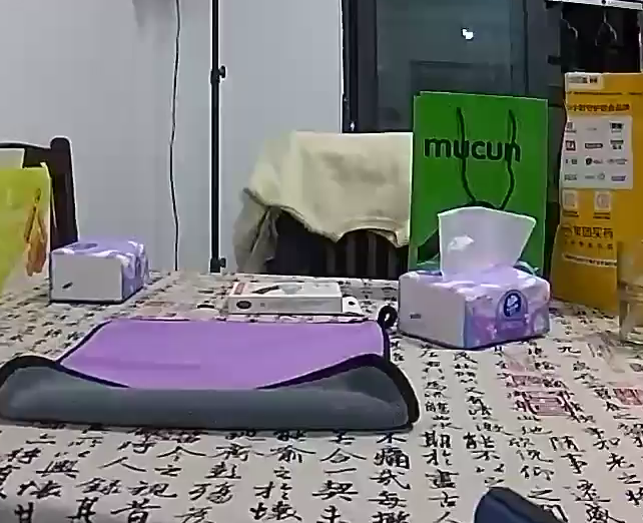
Q: How far from the camera would you say point (224, 192) is?
A: 2.29 m.
Q: What's the z-distance of point (379, 126) from the camera?
A: 2.50 m.
Q: camera to point (600, 260) distance pls
A: 0.92 m.
Q: point (206, 322) further from lens than point (162, 93)
Answer yes or no.
A: No.
Q: Report the depth value at point (328, 29).
A: 2.33 m.
Q: Find the depth of point (368, 57).
A: 2.42 m.
